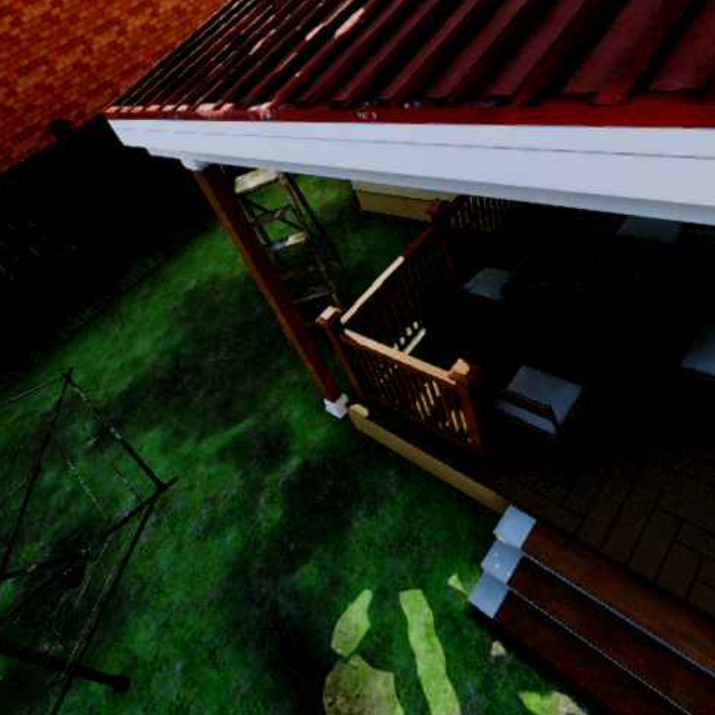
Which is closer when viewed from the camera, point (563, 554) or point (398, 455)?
point (563, 554)

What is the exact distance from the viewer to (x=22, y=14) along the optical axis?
29.8ft

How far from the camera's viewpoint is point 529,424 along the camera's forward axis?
3.11 metres

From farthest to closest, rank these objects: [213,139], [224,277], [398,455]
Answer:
[224,277] → [398,455] → [213,139]

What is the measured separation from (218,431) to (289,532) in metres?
1.50

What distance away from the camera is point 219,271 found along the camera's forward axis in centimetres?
718

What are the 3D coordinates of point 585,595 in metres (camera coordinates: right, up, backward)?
(1.36, -1.42, -3.06)

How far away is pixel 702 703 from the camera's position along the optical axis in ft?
8.64

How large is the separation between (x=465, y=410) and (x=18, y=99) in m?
12.0

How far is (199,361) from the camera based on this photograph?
5.89m

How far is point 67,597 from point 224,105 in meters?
4.56

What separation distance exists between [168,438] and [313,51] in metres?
4.45

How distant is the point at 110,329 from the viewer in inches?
278

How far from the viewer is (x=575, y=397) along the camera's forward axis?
10.3 feet

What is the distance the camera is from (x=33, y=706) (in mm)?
3743

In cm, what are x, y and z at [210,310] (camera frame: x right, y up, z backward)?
(-210, 69, -657)

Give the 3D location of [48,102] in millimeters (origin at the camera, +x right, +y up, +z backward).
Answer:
(-7053, 5804, -9959)

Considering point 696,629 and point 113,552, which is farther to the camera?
point 113,552

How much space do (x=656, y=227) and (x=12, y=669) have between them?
21.0ft

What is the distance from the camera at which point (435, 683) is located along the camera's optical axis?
3.14 meters

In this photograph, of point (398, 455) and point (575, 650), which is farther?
point (398, 455)

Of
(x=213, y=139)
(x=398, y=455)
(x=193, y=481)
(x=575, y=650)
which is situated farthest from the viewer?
(x=193, y=481)

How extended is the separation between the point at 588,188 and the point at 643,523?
267 cm
